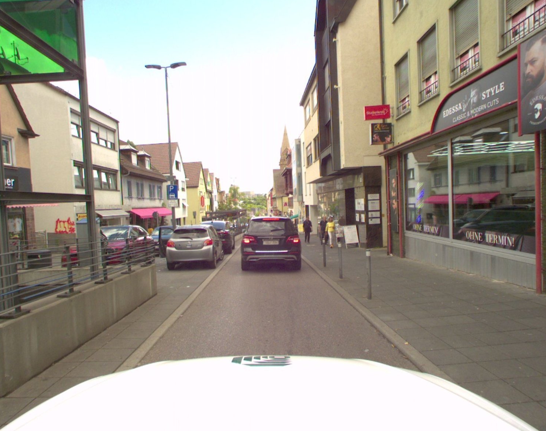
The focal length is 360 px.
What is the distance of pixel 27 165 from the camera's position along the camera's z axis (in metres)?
18.5

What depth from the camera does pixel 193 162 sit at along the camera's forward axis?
71860 mm

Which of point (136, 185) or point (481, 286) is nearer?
point (481, 286)

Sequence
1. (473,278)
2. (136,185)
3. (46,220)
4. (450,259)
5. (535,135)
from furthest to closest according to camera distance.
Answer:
(136,185) → (46,220) → (450,259) → (473,278) → (535,135)

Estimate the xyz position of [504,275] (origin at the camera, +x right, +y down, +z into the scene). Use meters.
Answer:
(4.51, 1.16, 7.24)

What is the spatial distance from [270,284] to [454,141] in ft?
18.6

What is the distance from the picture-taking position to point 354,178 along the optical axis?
17572mm

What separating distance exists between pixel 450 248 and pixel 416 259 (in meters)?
1.96

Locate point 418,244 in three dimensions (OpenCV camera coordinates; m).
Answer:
(4.34, 0.87, 11.02)

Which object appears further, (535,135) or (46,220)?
(46,220)

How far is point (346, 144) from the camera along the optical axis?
53.2ft

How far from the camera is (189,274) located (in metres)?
10.3

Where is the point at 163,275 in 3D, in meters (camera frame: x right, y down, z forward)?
(-3.27, 1.75, 10.37)

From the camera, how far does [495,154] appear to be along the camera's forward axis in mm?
12964

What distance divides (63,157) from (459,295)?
2414 cm

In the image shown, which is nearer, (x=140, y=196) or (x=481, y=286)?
(x=481, y=286)

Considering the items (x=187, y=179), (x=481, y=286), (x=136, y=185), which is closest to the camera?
(x=481, y=286)

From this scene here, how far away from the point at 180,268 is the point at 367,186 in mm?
9103

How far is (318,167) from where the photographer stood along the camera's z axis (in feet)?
75.9

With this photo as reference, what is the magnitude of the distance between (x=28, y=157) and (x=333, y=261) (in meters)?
16.9

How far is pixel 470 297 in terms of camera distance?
6.29 meters

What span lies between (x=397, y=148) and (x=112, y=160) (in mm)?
25320

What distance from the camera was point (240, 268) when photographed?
1171 centimetres
